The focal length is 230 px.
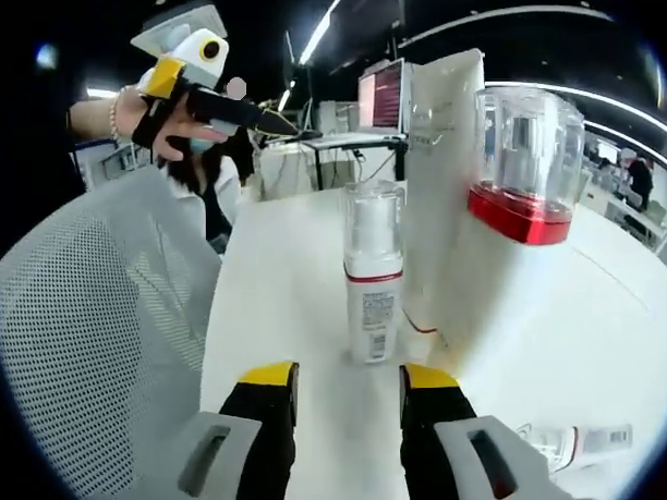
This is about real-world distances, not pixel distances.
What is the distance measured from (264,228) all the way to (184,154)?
0.202 meters

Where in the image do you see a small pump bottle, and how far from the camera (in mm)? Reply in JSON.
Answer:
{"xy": [373, 273], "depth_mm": 108}

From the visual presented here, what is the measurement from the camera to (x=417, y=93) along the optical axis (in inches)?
3.84

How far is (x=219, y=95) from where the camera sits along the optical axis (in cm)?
19.1

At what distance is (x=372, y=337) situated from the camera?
0.130 metres

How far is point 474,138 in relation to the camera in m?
0.072

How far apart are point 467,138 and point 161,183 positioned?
33.7cm

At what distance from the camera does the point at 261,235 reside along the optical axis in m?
0.367

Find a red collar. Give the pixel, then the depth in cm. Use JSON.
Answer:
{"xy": [521, 218], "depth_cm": 5.4}

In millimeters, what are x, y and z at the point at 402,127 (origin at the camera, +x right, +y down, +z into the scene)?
(194, -351, 570)

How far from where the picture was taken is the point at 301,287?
0.241m

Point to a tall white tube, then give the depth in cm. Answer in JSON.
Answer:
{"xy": [437, 194], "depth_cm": 10.0}

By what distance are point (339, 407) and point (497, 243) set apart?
13.2 cm

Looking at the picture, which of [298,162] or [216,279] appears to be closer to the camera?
[216,279]

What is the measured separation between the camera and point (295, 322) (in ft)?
0.642

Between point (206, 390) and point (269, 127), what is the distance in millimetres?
256

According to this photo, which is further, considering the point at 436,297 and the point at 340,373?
the point at 340,373

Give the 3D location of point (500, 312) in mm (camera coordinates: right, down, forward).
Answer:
(65, 24, 70)

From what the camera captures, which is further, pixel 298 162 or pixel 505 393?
pixel 298 162

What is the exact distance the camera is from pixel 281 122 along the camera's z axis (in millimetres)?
219
